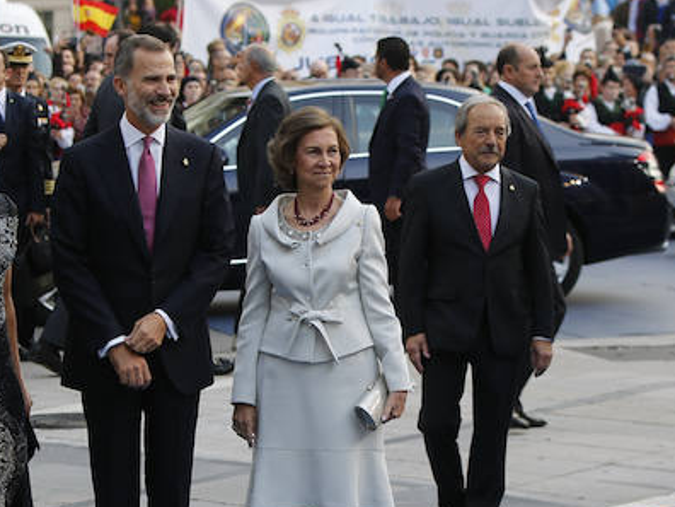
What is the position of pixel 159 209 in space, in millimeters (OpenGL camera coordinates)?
(-552, 137, -7285)

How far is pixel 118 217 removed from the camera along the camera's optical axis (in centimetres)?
727

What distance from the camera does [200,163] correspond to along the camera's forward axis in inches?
292

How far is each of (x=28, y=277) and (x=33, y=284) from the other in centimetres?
15

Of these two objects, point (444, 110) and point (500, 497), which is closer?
point (500, 497)

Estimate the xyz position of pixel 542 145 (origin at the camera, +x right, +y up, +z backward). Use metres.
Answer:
(1.01, 0.53, -11.53)

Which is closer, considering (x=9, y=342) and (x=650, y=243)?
(x=9, y=342)

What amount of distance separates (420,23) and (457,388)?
686 inches

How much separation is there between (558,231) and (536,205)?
241 cm

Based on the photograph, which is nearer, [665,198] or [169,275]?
[169,275]

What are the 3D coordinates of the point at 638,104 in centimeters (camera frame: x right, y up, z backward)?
(312, 154, -2433)

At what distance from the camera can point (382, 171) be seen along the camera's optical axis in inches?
523

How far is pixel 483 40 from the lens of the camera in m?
26.4

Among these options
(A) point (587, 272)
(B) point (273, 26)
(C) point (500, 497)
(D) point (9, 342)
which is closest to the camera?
(D) point (9, 342)

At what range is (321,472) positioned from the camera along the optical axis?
741 centimetres

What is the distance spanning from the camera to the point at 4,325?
723 centimetres

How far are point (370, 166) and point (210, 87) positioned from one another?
8.62 meters

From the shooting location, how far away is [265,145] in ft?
45.7

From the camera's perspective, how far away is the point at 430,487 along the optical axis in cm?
1057

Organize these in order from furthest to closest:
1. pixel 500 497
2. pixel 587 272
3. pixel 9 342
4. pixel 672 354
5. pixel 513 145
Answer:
1. pixel 587 272
2. pixel 672 354
3. pixel 513 145
4. pixel 500 497
5. pixel 9 342

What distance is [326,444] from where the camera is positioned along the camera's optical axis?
742 cm

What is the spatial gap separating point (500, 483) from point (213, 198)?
87.3 inches

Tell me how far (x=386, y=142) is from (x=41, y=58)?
1366cm
